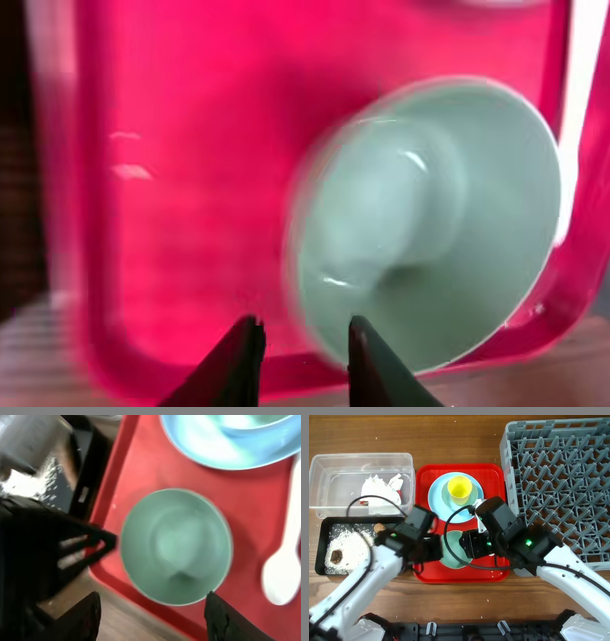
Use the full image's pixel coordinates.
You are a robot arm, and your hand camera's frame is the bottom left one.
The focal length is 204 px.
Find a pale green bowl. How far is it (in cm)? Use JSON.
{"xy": [177, 544], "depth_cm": 25.0}
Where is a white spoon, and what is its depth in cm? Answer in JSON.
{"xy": [290, 549], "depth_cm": 19.7}
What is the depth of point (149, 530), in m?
0.248
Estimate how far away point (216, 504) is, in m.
0.235
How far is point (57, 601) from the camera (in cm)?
33.9
